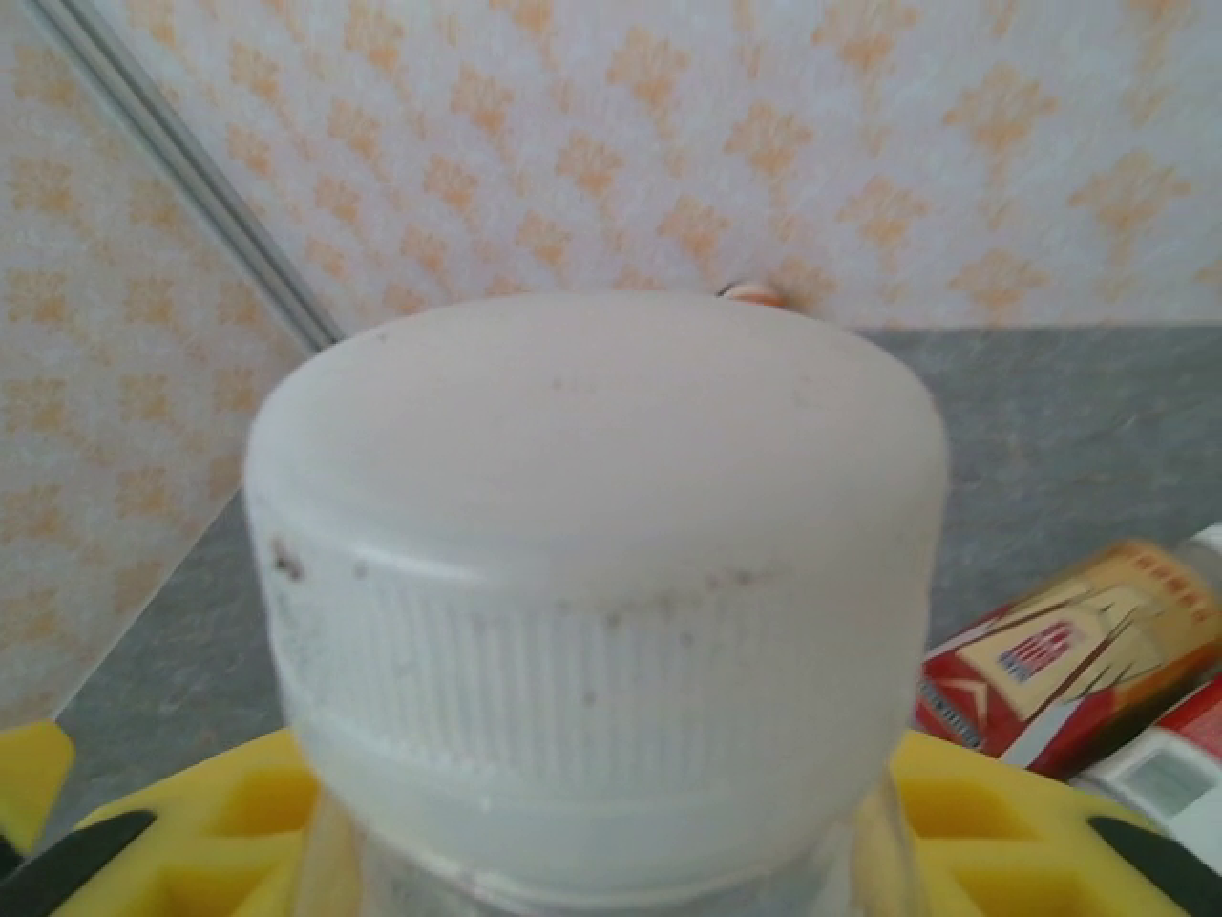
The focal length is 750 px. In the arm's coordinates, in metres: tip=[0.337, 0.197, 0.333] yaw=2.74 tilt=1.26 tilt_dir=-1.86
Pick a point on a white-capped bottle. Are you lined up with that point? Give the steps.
White-capped bottle: at (602, 516)
Where the gripper would land if lowered straight down: (621, 733)
Offset right in the image: about 0.017 m, after correcting for the viewing angle (in raw pixels, the point is left of the landing spot)
Offset up in the image: about -0.010 m, after correcting for the viewing angle (in raw pixels, the point is above the landing spot)
Image right, in the arm's axes = (cos(yaw), sin(yaw)) = (cos(2.74), sin(2.74)) = (-0.920, 0.391)
Image up, in the arm's axes = (-sin(yaw), cos(yaw)) = (-0.391, -0.920)
Move = offset right * image right + offset up * image up = 0.017 * (-0.920, 0.391) + (-0.010) * (-0.391, -0.920) = (-0.012, 0.016) m
Goal = tip + move = (0.337, 0.197) + (-0.012, 0.016) = (0.325, 0.213) m
Length of the move = sqrt((-0.012)^2 + 0.016^2) = 0.02000 m
Lined up (within 0.02 m)? 0.02000 >= 0.02, so no
